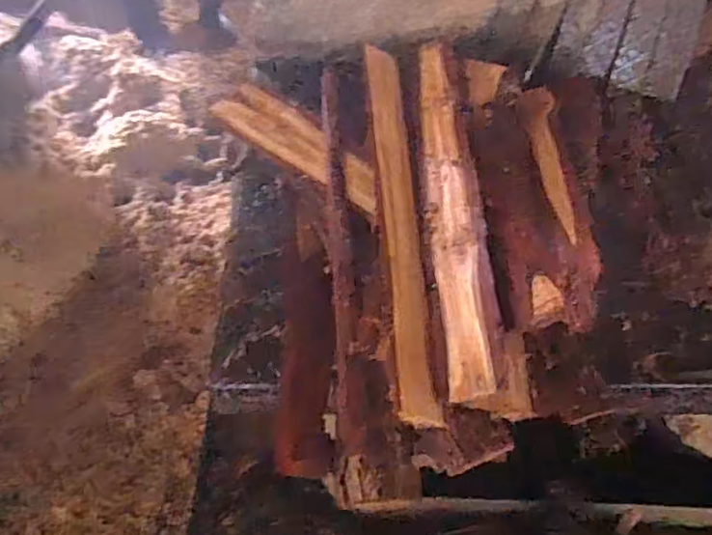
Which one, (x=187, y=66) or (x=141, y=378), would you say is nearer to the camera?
(x=141, y=378)

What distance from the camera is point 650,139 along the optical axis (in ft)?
2.754

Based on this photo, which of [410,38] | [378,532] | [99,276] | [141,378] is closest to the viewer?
[410,38]

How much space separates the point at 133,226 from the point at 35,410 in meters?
0.579

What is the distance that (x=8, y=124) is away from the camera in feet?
5.451

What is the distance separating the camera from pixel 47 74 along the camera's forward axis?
2.213 meters

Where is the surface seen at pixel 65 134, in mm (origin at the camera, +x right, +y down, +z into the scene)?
(-976, -445, 2063)

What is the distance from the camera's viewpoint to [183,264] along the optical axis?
158.9 cm

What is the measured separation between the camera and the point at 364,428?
0.547 metres

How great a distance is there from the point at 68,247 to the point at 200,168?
46.0cm

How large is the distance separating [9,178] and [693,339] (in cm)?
176.2

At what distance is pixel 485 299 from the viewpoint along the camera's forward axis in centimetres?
55.2

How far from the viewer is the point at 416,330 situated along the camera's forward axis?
1.839 feet

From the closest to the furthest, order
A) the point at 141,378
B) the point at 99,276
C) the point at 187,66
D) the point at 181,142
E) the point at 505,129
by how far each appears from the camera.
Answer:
the point at 505,129, the point at 141,378, the point at 99,276, the point at 181,142, the point at 187,66

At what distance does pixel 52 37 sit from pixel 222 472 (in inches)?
73.27

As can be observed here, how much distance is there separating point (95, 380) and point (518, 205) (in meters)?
1.301

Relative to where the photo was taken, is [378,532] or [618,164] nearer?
[618,164]

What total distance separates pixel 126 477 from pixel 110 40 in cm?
170.5

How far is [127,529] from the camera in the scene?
4.375 ft

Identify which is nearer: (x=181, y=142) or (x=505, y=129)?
(x=505, y=129)

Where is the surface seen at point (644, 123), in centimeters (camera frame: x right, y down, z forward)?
(40.2, -20.1, 85.5)

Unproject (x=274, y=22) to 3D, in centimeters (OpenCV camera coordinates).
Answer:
(-11.5, -34.5, 86.8)

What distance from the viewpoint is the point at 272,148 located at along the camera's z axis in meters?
0.724
